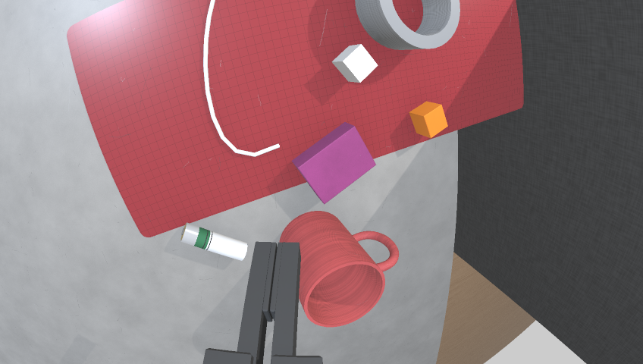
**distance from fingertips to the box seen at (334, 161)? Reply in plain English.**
It measures 16.3 centimetres.

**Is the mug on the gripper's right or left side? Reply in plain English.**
Confirmed: right.

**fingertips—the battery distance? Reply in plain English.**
I'd put it at 17.1 centimetres.

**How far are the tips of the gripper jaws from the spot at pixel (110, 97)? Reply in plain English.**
I'd put it at 22.2 centimetres.

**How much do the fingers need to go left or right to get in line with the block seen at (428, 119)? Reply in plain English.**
13.9 centimetres to the right, more or less.

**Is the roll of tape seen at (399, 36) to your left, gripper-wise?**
no

